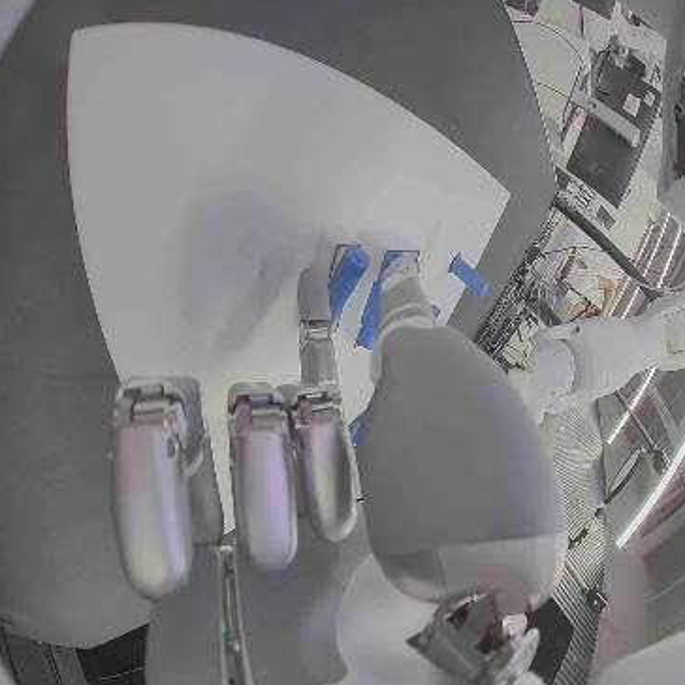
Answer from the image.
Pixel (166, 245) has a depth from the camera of 0.087 m.
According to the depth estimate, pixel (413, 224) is 0.178 m from the camera.
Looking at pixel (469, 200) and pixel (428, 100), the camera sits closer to pixel (428, 100).
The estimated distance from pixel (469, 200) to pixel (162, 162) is 0.238 m.
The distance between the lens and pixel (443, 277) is 0.258 m.
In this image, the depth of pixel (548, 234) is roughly 0.568 m.
